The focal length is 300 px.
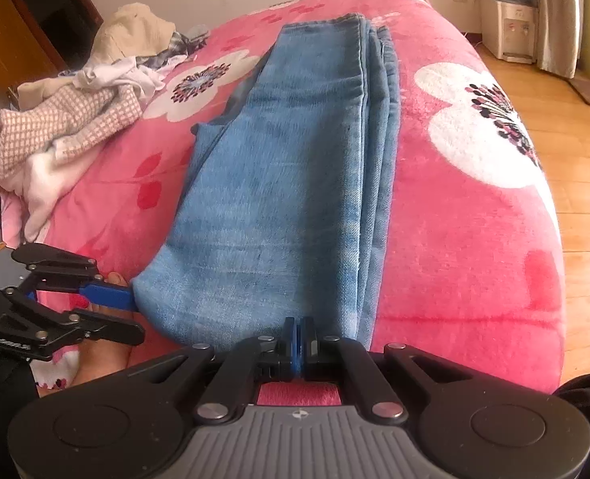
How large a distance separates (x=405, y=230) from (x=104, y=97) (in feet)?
1.86

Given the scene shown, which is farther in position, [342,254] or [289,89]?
[289,89]

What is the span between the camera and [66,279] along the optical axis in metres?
0.18

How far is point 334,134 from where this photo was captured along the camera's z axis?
23.7 cm

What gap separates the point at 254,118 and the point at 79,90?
405 mm

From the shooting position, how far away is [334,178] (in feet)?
0.69

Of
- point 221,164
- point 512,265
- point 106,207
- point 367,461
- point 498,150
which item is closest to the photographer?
point 367,461

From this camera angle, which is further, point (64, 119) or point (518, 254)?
point (64, 119)

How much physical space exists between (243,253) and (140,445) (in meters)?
0.17

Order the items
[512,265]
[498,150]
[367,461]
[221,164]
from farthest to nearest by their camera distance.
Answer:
[221,164], [498,150], [512,265], [367,461]

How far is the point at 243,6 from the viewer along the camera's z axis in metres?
1.29

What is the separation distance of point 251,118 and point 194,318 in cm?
20.0

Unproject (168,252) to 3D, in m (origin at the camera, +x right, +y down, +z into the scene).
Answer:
(-0.103, 0.010, 0.230)

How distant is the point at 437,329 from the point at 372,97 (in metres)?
0.21

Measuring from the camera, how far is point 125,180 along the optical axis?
0.37m

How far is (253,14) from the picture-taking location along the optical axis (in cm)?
74.2

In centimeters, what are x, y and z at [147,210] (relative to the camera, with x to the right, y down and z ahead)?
(-16.8, -3.4, 31.1)

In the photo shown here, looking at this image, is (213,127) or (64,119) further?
(64,119)

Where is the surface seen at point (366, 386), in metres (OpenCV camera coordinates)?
(0.017, 0.035, 0.063)

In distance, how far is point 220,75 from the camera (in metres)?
0.46

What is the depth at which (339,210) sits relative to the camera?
0.19m

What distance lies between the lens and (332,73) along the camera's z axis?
29.4cm

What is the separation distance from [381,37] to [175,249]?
36.5 cm
